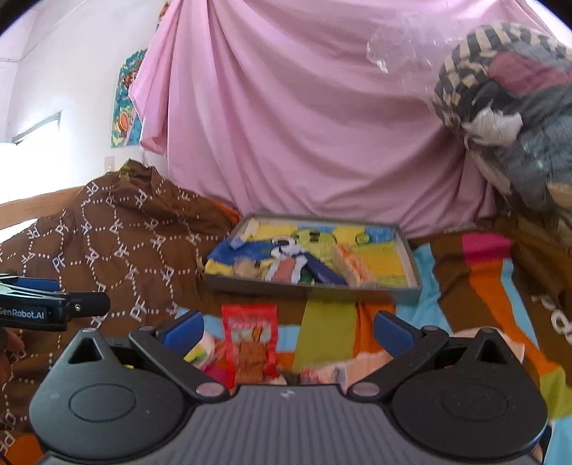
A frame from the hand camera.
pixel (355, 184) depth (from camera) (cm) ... 56
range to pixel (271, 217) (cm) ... 61
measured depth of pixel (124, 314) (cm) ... 33
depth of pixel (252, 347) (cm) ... 32
